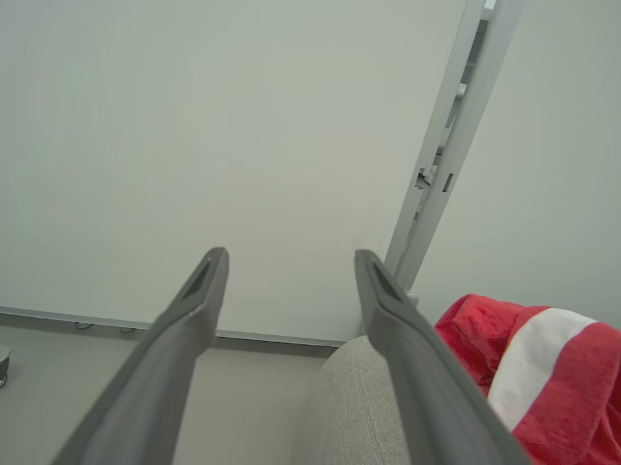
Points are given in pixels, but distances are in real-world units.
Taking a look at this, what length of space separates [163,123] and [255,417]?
586mm

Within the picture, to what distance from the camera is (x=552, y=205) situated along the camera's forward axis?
0.645m

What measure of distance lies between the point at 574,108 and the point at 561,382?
1.834 feet

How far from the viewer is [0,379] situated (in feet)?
1.771

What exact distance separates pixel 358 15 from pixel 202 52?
24.3cm

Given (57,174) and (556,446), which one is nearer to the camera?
(556,446)

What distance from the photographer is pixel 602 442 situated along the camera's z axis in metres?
0.194

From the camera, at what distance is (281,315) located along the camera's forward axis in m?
0.706

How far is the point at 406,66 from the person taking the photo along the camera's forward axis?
1.697ft

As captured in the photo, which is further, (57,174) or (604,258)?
(604,258)

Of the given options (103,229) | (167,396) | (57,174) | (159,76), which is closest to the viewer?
(167,396)

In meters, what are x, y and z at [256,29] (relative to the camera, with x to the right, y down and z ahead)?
(-0.081, -0.307, 0.465)

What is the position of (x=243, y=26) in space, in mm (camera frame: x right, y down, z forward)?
(-100, -309, 461)

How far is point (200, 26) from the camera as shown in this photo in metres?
0.453

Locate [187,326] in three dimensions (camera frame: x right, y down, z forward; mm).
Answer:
(-31, 24, 77)

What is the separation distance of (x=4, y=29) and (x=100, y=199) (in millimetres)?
294

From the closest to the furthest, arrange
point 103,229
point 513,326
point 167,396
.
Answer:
point 167,396 < point 513,326 < point 103,229

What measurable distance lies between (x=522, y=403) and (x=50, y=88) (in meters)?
0.702

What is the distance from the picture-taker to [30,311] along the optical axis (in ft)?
2.100

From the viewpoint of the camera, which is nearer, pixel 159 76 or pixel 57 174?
pixel 159 76

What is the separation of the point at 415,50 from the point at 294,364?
0.690 m

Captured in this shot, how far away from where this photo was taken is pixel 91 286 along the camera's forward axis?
62.7 centimetres

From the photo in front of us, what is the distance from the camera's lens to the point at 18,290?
612mm
